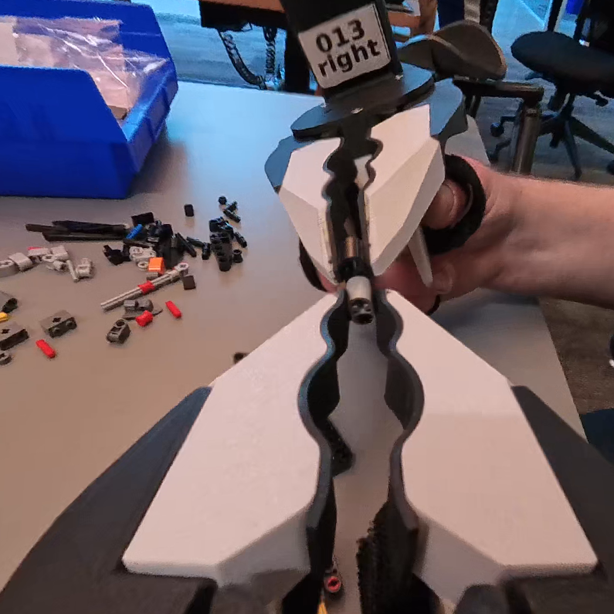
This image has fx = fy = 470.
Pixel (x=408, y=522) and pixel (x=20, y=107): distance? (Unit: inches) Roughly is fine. 16 inches
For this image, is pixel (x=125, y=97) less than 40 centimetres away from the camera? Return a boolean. False
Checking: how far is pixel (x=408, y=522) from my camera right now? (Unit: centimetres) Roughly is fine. 7 centimetres
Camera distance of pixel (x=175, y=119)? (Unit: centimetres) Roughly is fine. 57 centimetres
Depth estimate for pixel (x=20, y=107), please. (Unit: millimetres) 375 millimetres
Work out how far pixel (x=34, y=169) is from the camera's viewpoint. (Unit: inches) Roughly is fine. 16 inches
